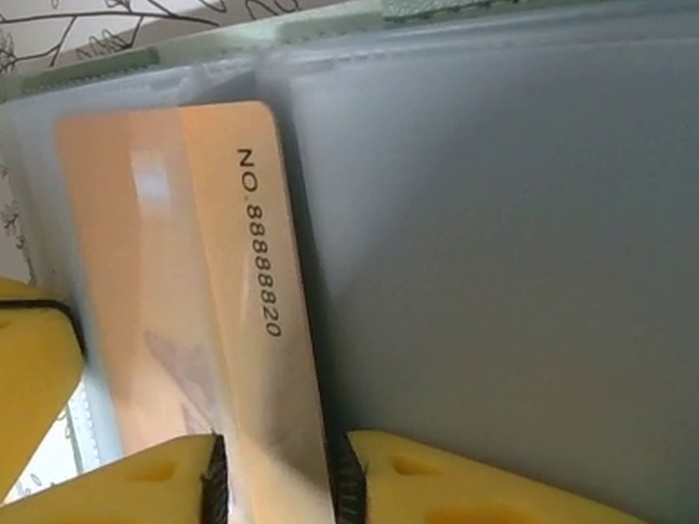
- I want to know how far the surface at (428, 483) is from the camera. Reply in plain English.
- Roughly 7.8 centimetres.
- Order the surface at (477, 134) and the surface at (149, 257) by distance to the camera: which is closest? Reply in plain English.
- The closer one is the surface at (477, 134).
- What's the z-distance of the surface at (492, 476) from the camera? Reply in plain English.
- Around 8.0 centimetres.
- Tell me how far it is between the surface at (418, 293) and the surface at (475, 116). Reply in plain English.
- Just about 2.2 centimetres.
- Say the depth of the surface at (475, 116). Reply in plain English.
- 7.3 centimetres from the camera.
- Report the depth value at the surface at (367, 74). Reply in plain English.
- Roughly 8.0 centimetres.
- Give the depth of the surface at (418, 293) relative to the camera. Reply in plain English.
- It's roughly 8.4 centimetres from the lens.
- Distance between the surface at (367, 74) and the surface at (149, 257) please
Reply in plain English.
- They're about 5.1 centimetres apart.
